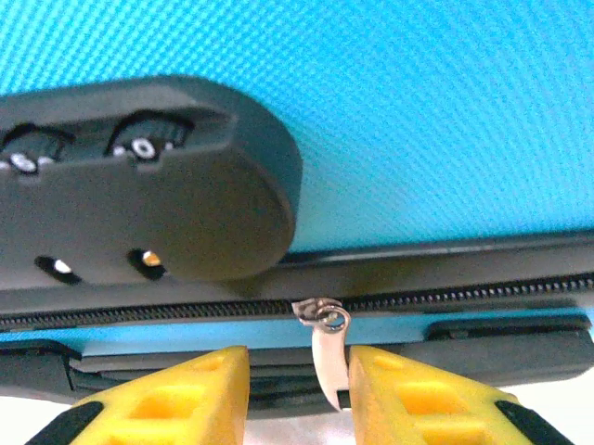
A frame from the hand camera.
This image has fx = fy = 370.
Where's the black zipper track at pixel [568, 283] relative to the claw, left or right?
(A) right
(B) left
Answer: (A)
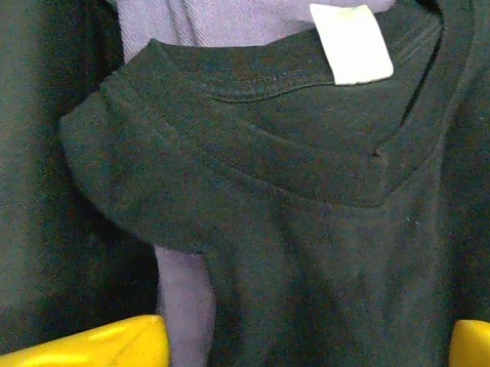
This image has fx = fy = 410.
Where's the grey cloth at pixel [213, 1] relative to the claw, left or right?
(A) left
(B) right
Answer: (A)
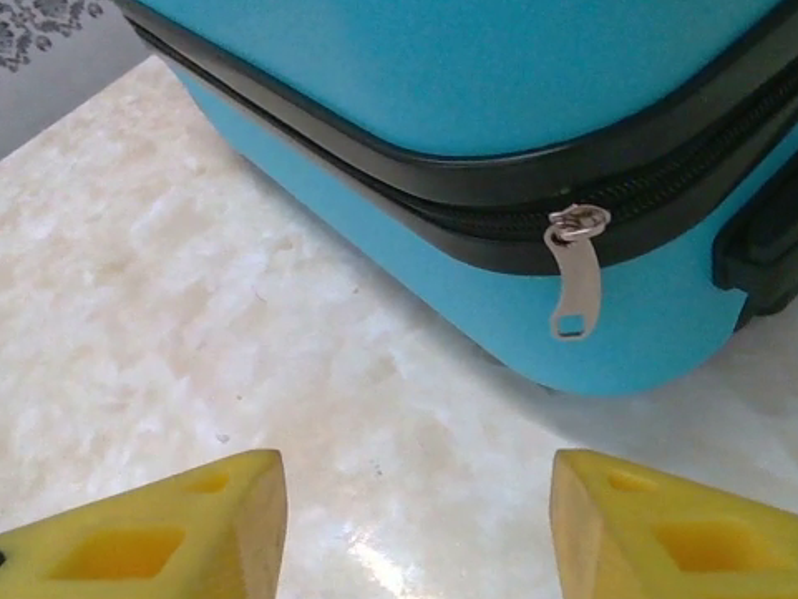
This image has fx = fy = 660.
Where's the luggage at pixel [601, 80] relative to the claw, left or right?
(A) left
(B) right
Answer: (B)
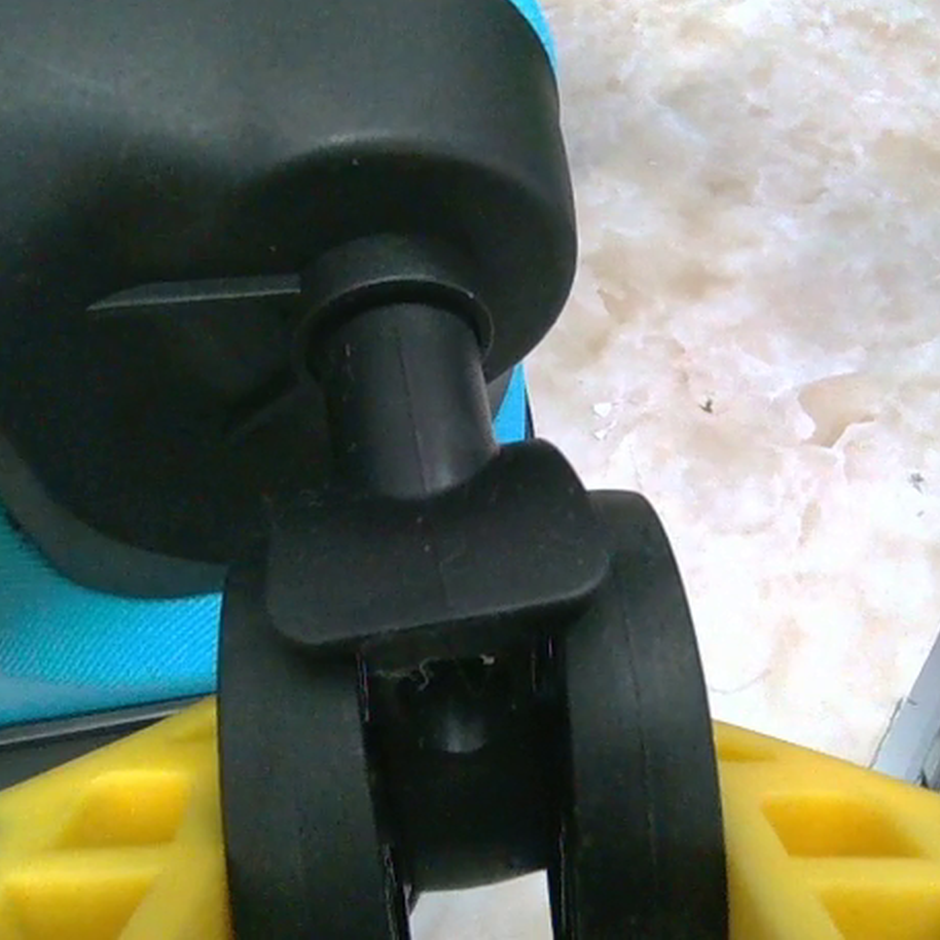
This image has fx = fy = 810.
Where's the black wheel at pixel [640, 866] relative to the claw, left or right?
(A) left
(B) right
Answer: (B)
